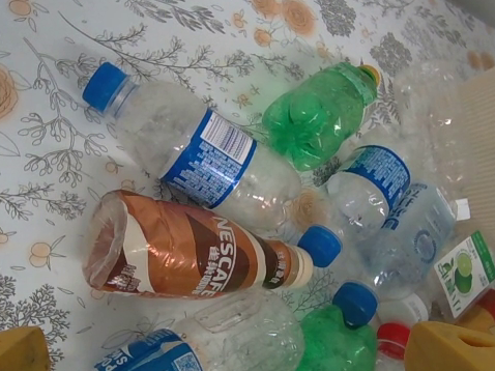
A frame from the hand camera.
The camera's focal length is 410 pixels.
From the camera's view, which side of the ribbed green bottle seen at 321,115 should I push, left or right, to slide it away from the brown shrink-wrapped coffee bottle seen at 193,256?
left
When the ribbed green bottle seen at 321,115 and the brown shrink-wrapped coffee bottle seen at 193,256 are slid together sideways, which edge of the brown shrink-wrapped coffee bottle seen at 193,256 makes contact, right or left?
right
